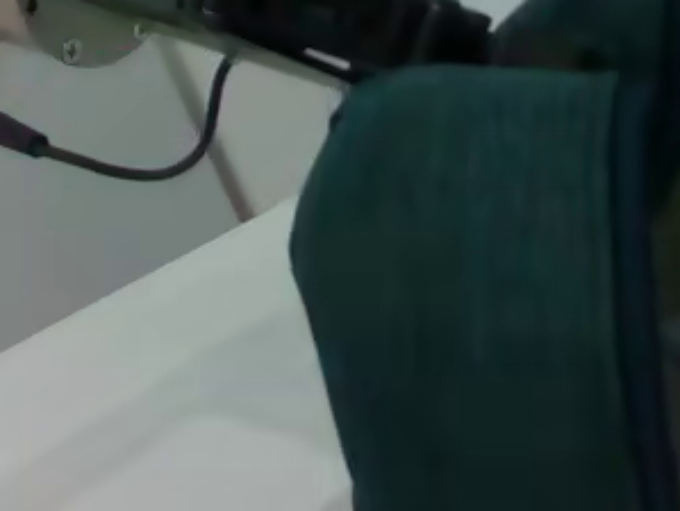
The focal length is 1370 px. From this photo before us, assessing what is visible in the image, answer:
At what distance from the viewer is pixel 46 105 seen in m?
1.560

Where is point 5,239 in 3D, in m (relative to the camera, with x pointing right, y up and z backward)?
(-0.384, 0.018, -1.580)

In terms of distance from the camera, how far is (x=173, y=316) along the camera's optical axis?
28.62 inches

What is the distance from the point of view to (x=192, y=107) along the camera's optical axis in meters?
1.615

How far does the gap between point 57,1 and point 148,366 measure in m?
0.325

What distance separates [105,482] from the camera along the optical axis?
0.580 metres

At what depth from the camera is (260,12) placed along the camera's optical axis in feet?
1.024

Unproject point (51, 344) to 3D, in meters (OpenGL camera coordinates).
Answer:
(-0.157, -0.048, -0.749)

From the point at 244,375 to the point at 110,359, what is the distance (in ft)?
0.339

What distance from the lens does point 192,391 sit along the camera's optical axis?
631mm

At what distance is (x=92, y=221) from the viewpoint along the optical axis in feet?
5.281

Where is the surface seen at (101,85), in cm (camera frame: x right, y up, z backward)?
(-27.5, 19.6, -157.5)

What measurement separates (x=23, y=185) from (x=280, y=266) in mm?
900

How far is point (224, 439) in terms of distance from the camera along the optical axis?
578mm

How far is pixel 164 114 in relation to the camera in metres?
1.608

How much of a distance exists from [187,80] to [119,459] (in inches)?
41.66
